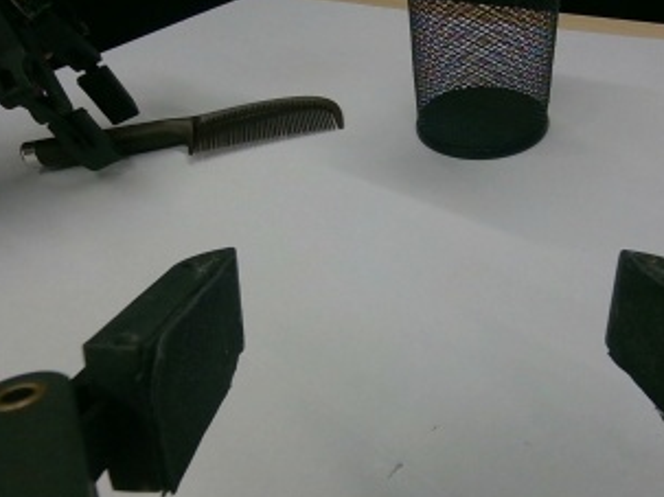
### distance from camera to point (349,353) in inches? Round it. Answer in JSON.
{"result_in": 8}

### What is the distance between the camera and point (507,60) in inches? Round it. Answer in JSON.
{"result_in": 9}

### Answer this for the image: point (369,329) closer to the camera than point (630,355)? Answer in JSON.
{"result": false}

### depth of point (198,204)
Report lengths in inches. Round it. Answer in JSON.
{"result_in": 11}

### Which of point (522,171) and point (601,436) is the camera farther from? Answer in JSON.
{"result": "point (522,171)"}

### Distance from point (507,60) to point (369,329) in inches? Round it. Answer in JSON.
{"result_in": 6}

